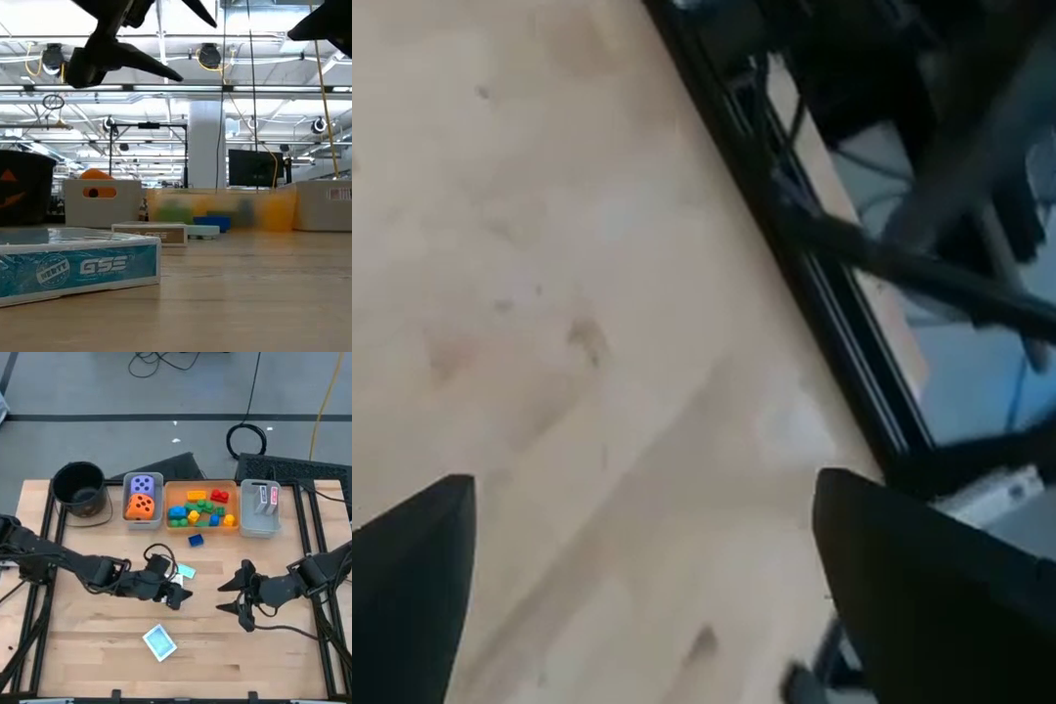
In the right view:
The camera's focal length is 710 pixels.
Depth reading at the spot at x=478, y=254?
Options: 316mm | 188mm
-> 316mm
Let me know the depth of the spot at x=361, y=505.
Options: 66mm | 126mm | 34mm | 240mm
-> 240mm
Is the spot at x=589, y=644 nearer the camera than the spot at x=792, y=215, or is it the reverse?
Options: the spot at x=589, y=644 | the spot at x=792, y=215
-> the spot at x=589, y=644
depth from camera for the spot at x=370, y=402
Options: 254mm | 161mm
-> 254mm
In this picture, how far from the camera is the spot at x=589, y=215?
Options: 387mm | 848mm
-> 387mm
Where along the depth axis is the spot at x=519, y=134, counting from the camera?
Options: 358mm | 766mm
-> 358mm
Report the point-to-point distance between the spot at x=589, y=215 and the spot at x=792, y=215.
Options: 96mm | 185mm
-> 185mm
